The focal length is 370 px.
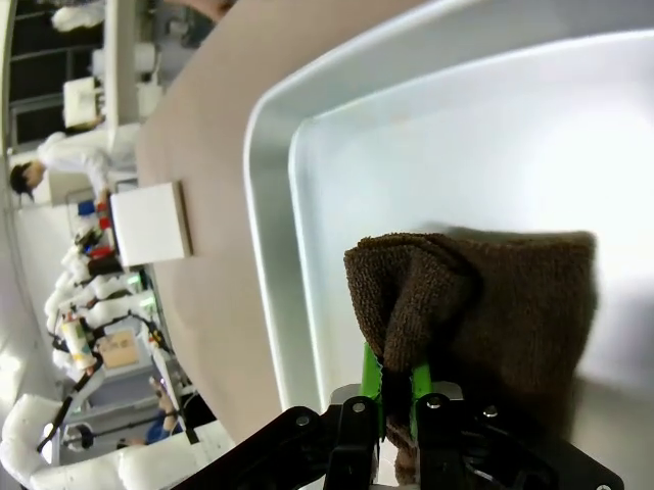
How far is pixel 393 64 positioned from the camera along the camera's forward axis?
133 millimetres

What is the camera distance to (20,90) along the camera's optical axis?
3618mm

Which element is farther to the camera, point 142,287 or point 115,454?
point 142,287

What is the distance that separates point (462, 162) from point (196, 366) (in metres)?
0.677

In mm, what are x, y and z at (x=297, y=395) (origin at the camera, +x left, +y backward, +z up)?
(17, -257, -101)

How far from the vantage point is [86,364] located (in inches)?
26.27

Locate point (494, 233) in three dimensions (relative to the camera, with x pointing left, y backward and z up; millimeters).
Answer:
(-62, -125, 8)

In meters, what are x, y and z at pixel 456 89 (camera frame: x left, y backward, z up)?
(-0.050, -0.123, 0.062)

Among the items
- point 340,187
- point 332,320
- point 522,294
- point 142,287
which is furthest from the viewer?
point 142,287

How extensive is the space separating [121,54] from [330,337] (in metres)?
1.772

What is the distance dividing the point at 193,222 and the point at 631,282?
45.9 centimetres

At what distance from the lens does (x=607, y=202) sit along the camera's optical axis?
0.088 metres

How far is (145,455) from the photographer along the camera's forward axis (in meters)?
0.713

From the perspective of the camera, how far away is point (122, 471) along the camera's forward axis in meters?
0.676

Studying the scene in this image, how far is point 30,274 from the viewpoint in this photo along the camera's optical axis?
13.555 feet

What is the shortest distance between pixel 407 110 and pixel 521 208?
0.063 metres

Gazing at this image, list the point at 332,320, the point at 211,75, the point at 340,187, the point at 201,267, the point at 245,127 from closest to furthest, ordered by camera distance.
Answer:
the point at 340,187
the point at 332,320
the point at 245,127
the point at 211,75
the point at 201,267

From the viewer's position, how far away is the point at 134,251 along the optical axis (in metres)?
0.487

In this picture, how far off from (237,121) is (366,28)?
0.164 meters

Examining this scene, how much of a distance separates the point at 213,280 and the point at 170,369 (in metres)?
2.072

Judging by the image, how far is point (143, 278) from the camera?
231.0cm

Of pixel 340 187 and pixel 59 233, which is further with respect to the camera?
pixel 59 233

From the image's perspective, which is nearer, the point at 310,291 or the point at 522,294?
the point at 522,294
